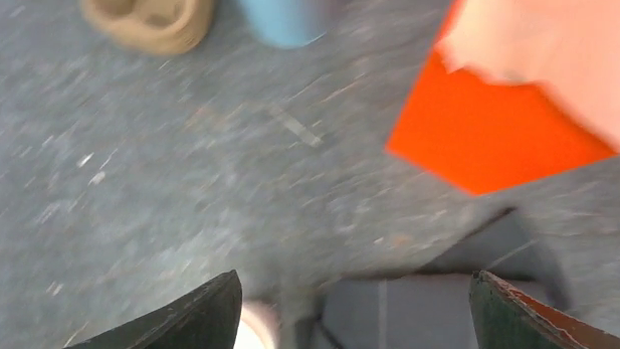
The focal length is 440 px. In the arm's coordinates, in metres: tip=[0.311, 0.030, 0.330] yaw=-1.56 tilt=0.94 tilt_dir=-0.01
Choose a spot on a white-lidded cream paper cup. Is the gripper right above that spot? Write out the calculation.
White-lidded cream paper cup: pixel (255, 346)
Going straight down, the gripper lands at: (351, 262)
Offset right in the picture: about -0.077 m
Offset up in the picture: about -0.063 m
Picture right, in the arm's axes = (cos(yaw), sin(yaw)) = (cos(-1.56), sin(-1.56)) = (0.011, -1.000)
Picture up, in the arm's axes = (-sin(yaw), cos(yaw)) = (1.000, 0.011)
Move = offset right * picture right + offset up * picture up = -0.077 * (0.011, -1.000) + (-0.063) * (1.000, 0.011) = (-0.064, 0.076) m
Target = tip + move = (0.311, 0.030) + (-0.064, 0.076) = (0.247, 0.106) m
Length of the move = sqrt((-0.064)^2 + 0.076^2) = 0.099 m
Lined up (within 0.02 m)? 0.099 >= 0.02, so no
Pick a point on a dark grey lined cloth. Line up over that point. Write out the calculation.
Dark grey lined cloth: pixel (388, 338)
Going straight down, the gripper lands at: (351, 262)
Offset right in the picture: about 0.035 m
Offset up in the picture: about -0.072 m
Picture right, in the arm's axes = (cos(yaw), sin(yaw)) = (cos(-1.56), sin(-1.56)) = (0.011, -1.000)
Picture up, in the arm's axes = (-sin(yaw), cos(yaw)) = (1.000, 0.011)
Move = offset right * picture right + offset up * picture up = 0.035 * (0.011, -1.000) + (-0.072) * (1.000, 0.011) = (-0.072, -0.036) m
Target = tip + move = (0.311, 0.030) + (-0.072, -0.036) = (0.239, -0.006) m
Length of the move = sqrt((-0.072)^2 + (-0.036)^2) = 0.080 m
Already lined up (within 0.02 m)? 0.080 >= 0.02, so no
